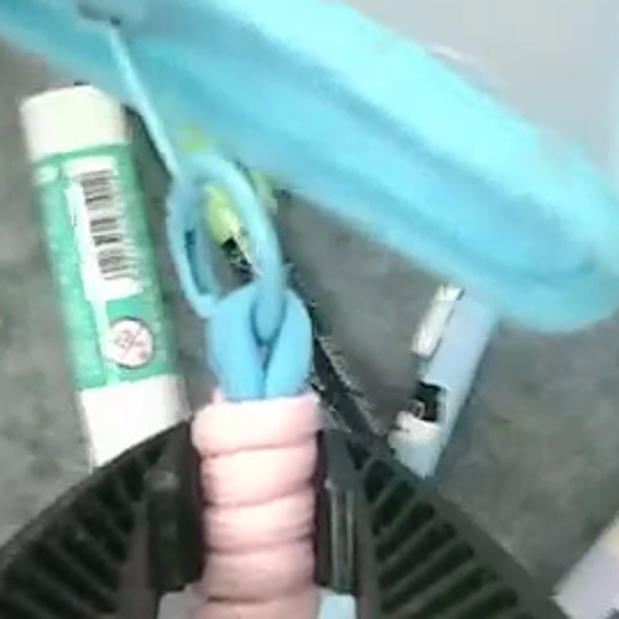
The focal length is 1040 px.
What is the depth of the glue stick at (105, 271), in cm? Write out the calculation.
Real span: about 2.0 cm
Opposite edges: (55, 282), (152, 262)
Span in pixels = sqrt((152 - 55)^2 + (282 - 262)^2) = 99 px
Distance = focal length * real span / span in pixels = 1040 * 2.0 / 99 = 21.0 cm
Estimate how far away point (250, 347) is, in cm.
13.2
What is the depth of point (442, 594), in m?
0.101
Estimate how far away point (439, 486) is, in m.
0.236
